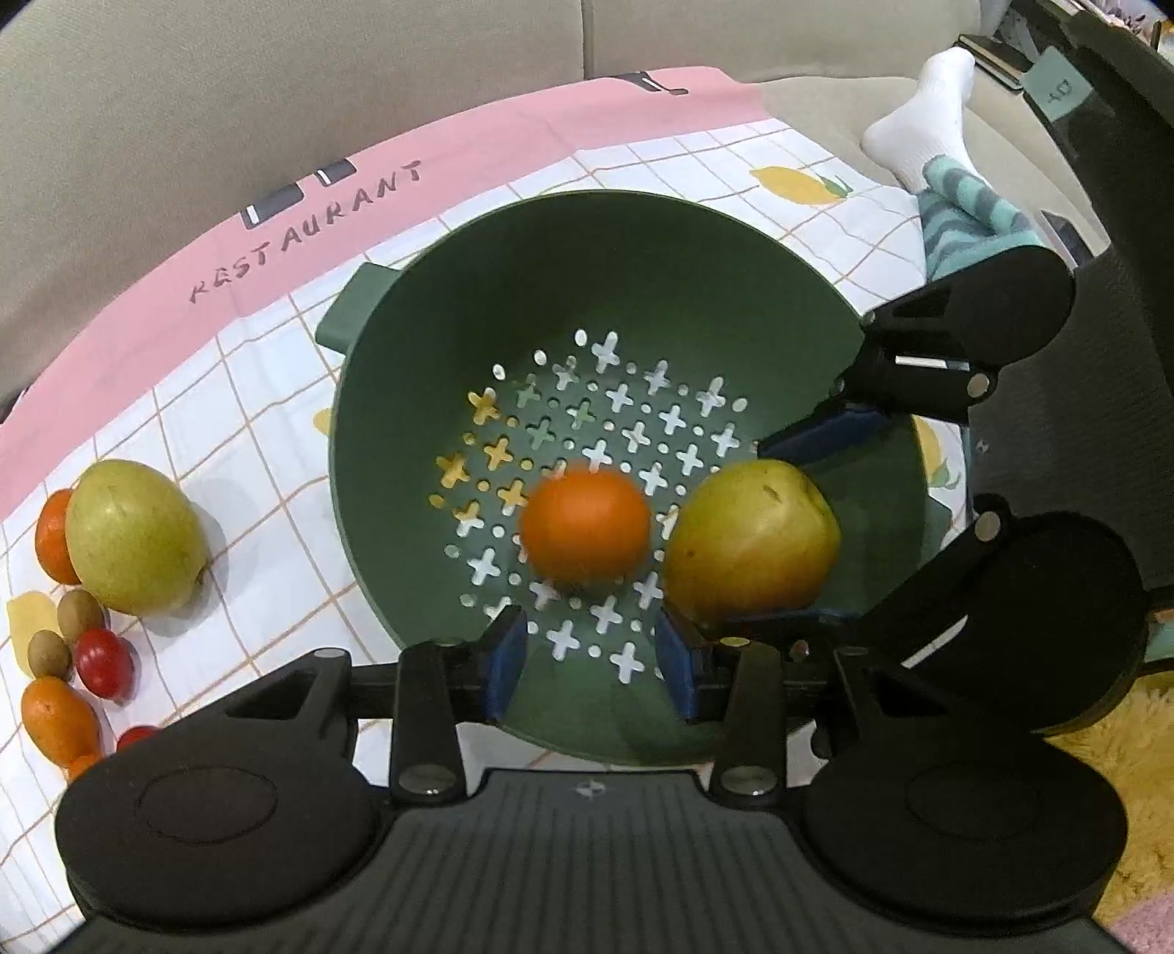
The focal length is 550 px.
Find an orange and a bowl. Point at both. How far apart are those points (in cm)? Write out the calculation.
Orange: at (585, 525), depth ≈ 17.3 cm
Bowl: at (661, 257), depth ≈ 21.0 cm
Gap in the image plane ≈ 11.1 cm
Depth gap = 21.0 - 17.3 = 3.7 cm
Distance = sqrt(gap in the image plane^2 + depth gap^2) = sqrt(11.1^2 + 3.7^2) = 11.7 cm
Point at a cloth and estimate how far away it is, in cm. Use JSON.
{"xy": [221, 404], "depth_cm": 22.3}
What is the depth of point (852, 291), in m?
0.292
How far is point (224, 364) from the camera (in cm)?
23.1
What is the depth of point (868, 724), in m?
0.067
